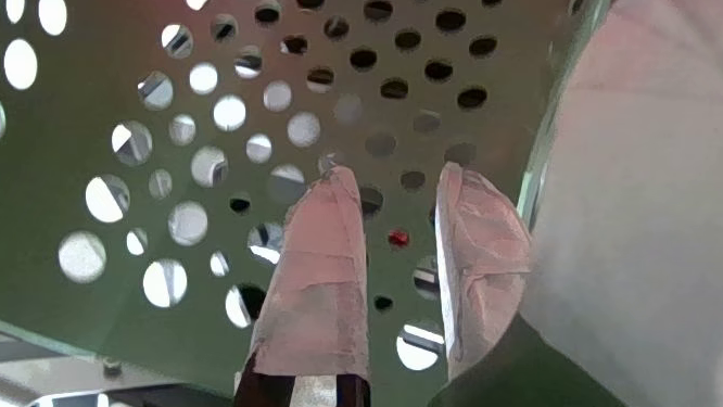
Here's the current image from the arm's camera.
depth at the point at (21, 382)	406 mm
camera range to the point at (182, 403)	399 mm
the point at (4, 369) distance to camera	412 mm
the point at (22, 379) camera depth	408 mm
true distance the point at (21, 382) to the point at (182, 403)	99 mm
